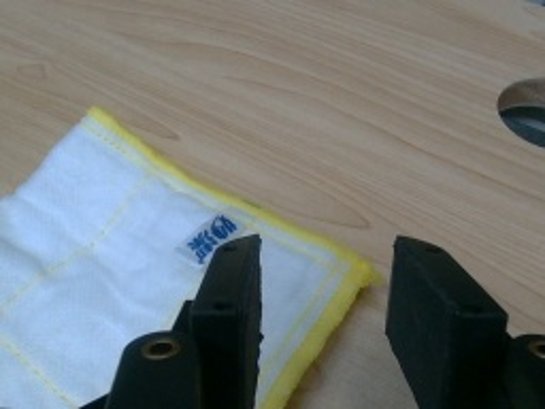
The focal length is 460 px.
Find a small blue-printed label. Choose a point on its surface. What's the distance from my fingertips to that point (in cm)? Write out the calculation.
Where the fingertips would meet: at (316, 282), depth ~ 11.2 cm
Small blue-printed label: at (220, 228), depth ~ 17.9 cm
Ahead = object depth - fingertip depth = 17.9 - 11.2 = 6.7 cm
Right of the fingertips ~ -3.2 cm
Down from the fingertips ~ -1.7 cm
Total distance = sqrt(ahead**2 + right**2 + down**2) = sqrt(6.7**2 + (-3.2)**2 + (-1.7)**2) = 7.6 cm
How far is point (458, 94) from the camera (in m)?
0.223
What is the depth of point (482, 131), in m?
0.208
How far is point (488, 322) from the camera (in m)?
0.074
